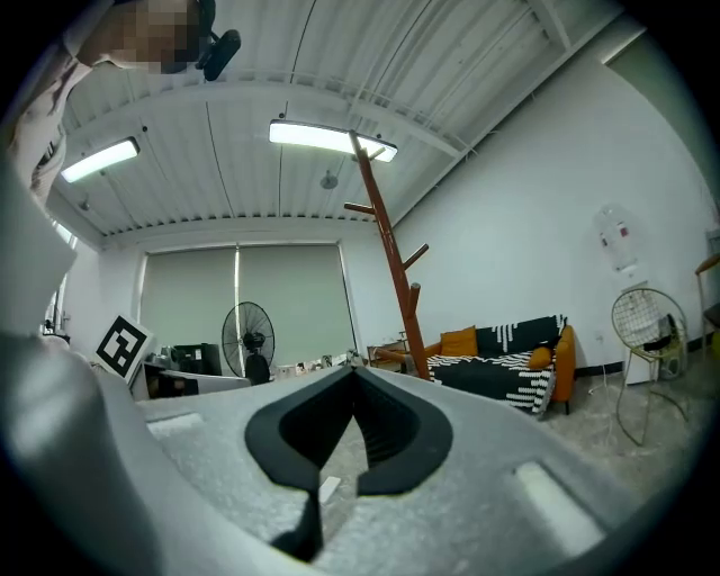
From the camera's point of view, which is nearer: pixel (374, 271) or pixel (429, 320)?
pixel (429, 320)
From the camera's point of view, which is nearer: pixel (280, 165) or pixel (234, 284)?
pixel (280, 165)
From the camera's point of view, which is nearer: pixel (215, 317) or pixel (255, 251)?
pixel (215, 317)
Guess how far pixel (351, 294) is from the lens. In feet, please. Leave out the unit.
8.8
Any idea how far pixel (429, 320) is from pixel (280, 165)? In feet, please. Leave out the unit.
9.5
